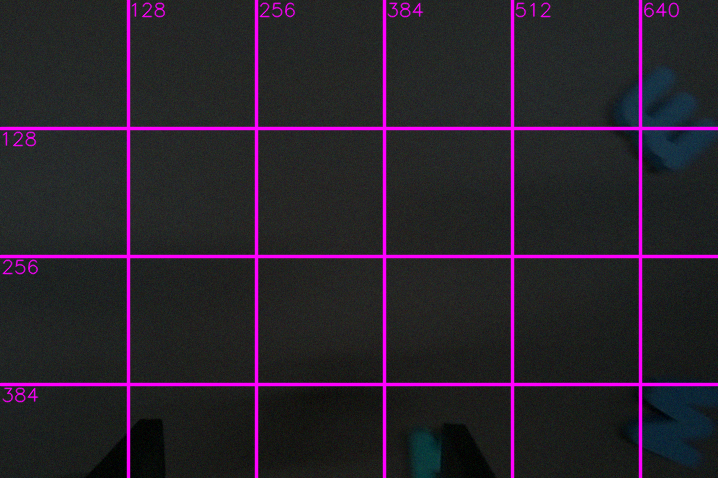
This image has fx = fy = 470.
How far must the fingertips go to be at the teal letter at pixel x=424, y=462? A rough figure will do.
0.07 meters
